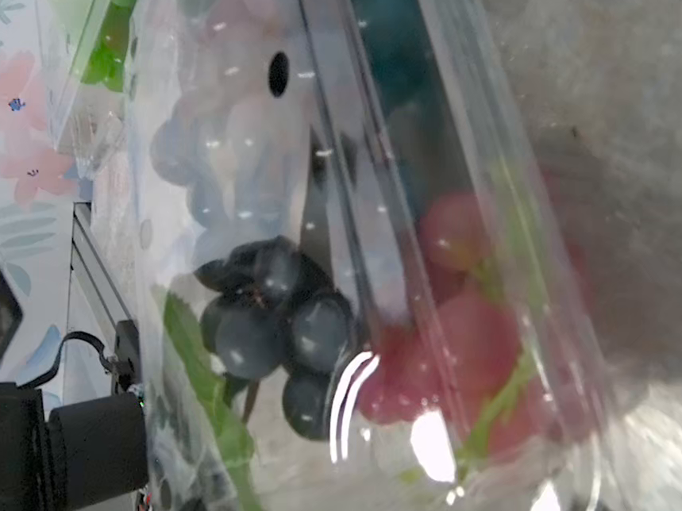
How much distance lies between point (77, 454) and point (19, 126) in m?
0.387

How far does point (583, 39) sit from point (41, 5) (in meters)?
0.602

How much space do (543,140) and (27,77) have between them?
61.5 cm

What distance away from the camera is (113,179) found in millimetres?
537

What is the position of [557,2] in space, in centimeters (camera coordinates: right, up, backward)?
(5.7, 6.2, -13.1)

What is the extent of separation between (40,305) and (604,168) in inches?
29.47

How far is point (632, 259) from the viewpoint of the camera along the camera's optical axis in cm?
12.1

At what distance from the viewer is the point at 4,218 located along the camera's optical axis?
2.171ft

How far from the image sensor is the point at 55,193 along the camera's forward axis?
26.59 inches

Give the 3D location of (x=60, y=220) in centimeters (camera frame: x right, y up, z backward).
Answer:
(-32.8, 4.2, -69.3)

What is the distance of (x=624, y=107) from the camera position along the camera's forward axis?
0.119 meters

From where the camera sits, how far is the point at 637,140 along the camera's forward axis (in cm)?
11.7

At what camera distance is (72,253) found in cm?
70.4

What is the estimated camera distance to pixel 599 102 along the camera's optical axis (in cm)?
12.4

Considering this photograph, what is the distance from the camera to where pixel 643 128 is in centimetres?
11.6

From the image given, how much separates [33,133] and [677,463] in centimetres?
67.8

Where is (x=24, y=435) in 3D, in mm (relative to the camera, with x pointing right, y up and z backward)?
(-190, -102, -366)
